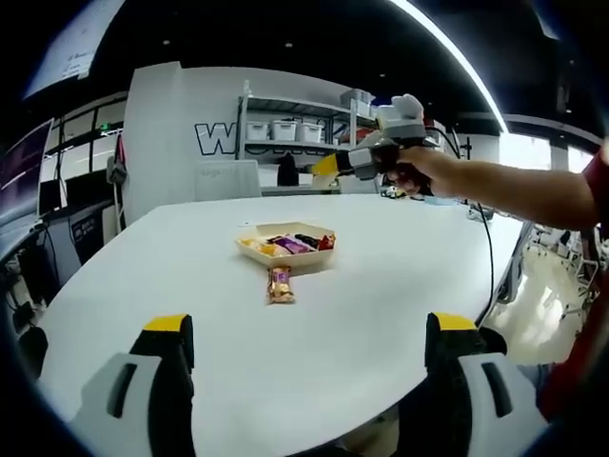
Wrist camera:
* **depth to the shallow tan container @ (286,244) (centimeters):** 38
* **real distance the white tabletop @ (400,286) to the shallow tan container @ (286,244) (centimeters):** 22
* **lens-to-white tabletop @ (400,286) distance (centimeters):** 29
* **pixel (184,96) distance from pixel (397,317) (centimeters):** 309
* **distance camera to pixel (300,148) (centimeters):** 264
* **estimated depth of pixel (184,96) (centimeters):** 188
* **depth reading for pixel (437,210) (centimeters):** 103
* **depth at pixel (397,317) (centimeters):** 22
